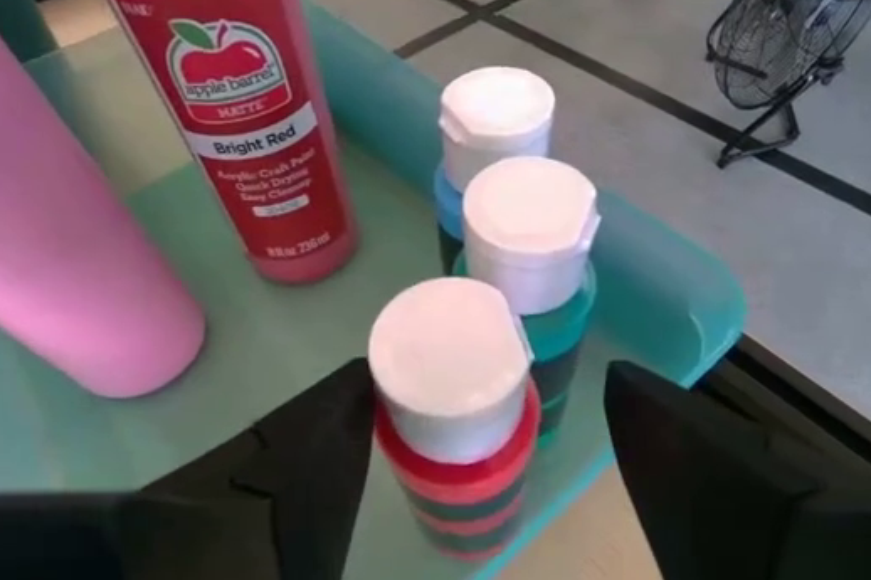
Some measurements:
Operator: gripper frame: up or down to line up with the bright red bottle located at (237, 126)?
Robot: Up.
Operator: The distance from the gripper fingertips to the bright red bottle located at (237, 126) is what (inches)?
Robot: Approximately 4.4 inches.
